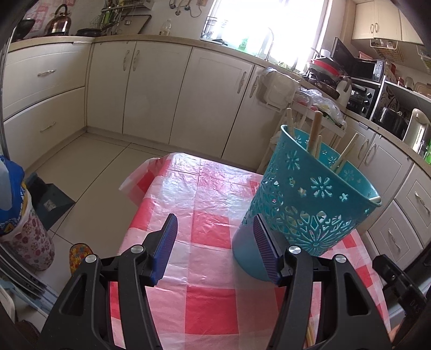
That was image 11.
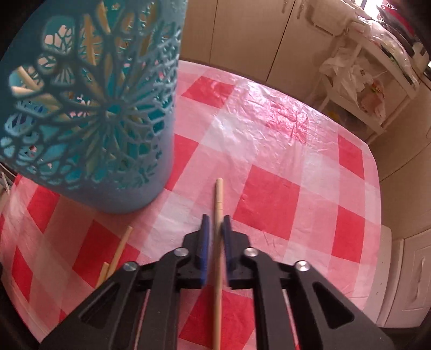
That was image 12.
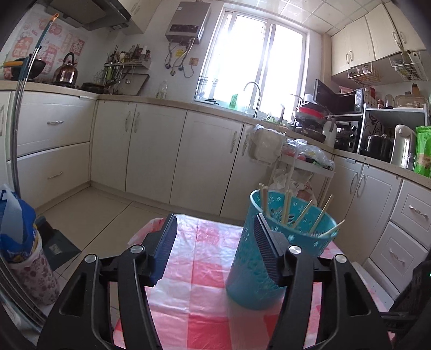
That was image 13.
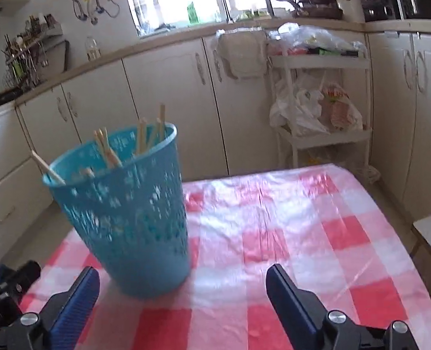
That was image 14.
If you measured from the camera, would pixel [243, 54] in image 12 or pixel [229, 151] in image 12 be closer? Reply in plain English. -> Looks like pixel [229, 151] in image 12.
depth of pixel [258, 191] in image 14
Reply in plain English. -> I'd say 39.4 centimetres.
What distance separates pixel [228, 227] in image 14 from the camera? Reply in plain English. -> Looks like 32.7 centimetres.
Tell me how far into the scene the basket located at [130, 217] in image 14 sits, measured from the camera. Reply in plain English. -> 17.8 centimetres from the camera.
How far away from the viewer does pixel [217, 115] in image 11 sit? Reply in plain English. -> 97.6 centimetres, roughly.
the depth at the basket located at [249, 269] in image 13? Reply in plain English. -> The basket located at [249, 269] in image 13 sits about 17.9 centimetres away.
